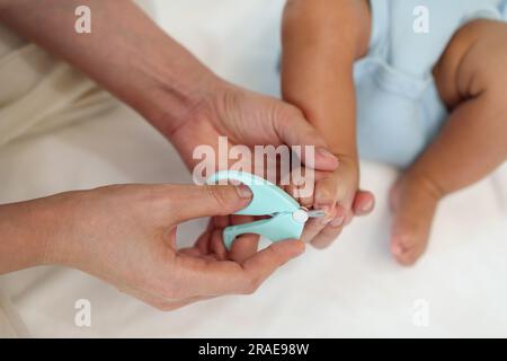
Find the distance between the mint green nail clipper at (266, 205) and the camera.
a: 186.3 cm
b: 57.2 cm
c: 103.2 cm
Answer: b
width check, the mint green nail clipper at (266, 205) vs 8 cm: is it wider
a: Yes
b: No
Answer: b
